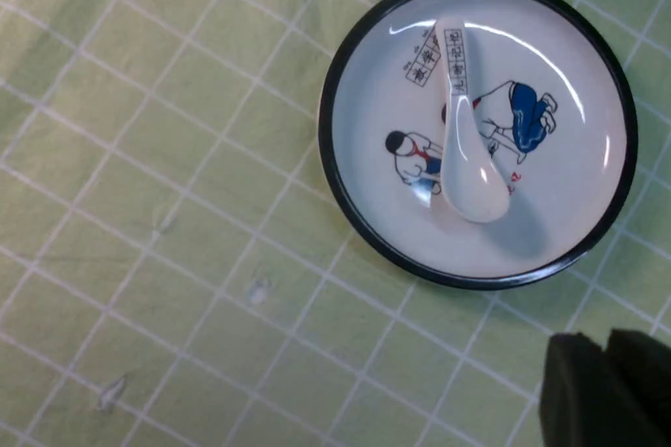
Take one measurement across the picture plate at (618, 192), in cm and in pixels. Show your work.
True span: about 19.1 cm
Edge pixels: (317, 133), (637, 133)
Apparent span = 637 - 317 = 320 px
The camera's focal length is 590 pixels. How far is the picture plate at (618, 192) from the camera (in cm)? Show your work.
Distance from the camera = focal length * true span / apparent span = 590 * 19.1 / 320 = 35.2 cm
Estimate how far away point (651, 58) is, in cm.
38.8
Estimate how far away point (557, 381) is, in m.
0.093
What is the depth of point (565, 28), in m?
0.364
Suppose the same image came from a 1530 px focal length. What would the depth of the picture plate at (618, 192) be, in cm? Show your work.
Distance from the camera = focal length * true span / apparent span = 1530 * 19.1 / 320 = 91.3 cm
